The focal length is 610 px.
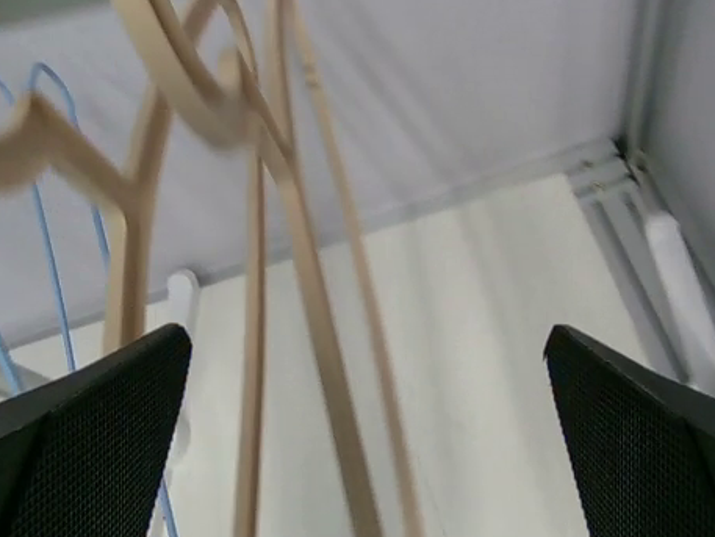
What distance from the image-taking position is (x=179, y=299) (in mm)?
697

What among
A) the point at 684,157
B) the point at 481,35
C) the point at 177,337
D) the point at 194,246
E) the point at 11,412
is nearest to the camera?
the point at 11,412

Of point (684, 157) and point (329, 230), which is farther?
point (329, 230)

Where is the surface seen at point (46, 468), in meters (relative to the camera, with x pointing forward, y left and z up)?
(0.089, 0.046, -0.029)

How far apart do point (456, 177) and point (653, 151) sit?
0.212 metres

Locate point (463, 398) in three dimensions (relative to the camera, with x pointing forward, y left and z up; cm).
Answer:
(58.6, -10.1, -12.4)

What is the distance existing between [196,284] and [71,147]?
0.530m

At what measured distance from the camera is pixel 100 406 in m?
0.106

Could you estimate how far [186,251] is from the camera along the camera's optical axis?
67.8 centimetres

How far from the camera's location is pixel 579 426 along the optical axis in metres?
0.132

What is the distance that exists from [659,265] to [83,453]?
0.578 meters

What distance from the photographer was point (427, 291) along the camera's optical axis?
648 mm

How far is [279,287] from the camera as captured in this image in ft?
2.285

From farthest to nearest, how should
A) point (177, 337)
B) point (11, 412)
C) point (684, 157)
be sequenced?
1. point (684, 157)
2. point (177, 337)
3. point (11, 412)

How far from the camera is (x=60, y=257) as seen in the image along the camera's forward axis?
64.0 cm

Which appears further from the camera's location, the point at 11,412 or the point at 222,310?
the point at 222,310

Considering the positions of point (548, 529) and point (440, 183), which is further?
point (440, 183)

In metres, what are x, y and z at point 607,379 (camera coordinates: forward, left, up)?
(0.116, -0.048, -0.021)

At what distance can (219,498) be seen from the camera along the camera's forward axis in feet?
1.968

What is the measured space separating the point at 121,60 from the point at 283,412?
362 mm

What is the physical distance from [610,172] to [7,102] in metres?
0.574

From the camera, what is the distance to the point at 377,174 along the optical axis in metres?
0.638

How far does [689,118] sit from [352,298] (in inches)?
14.87
